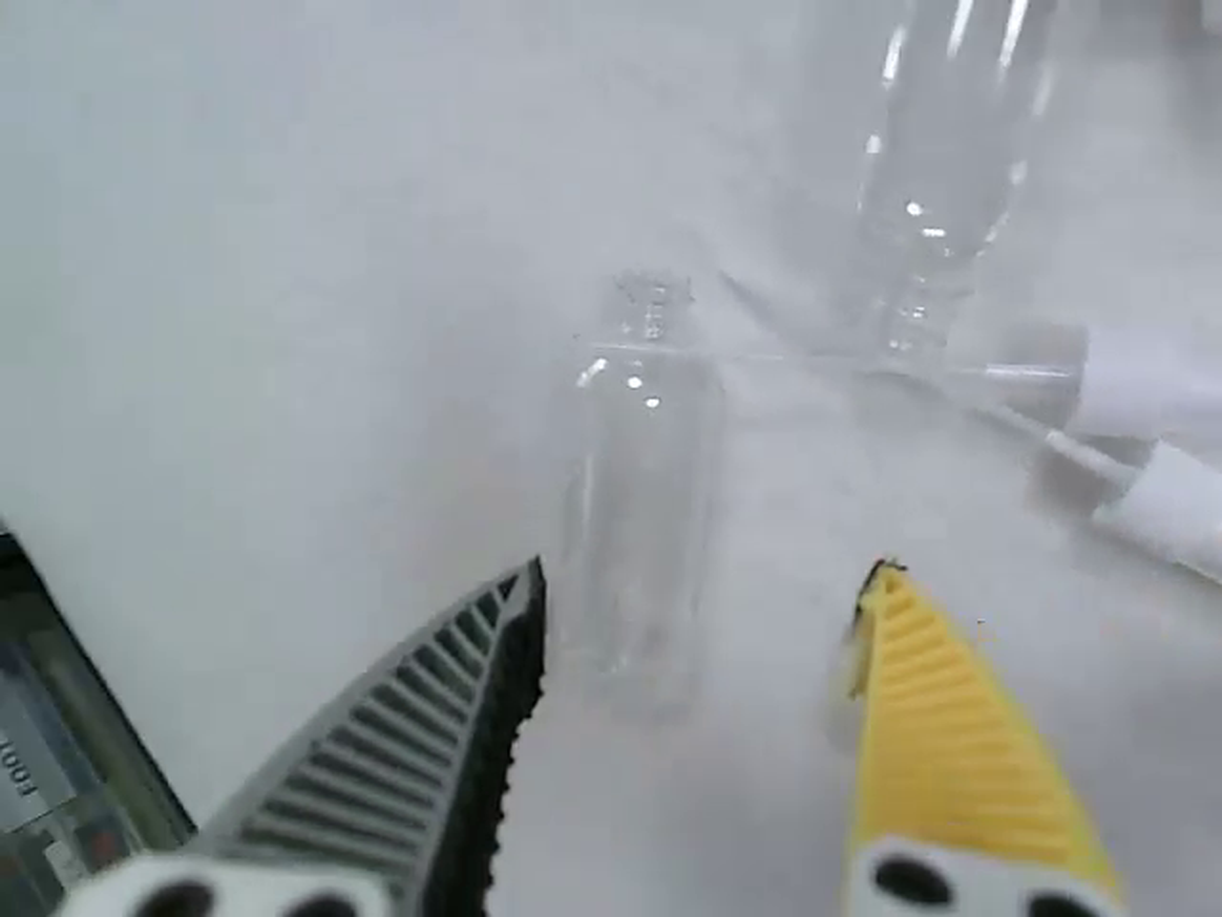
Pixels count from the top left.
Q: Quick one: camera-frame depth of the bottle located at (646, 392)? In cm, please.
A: About 24.2 centimeters.
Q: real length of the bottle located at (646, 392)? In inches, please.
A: About 5.3 inches.
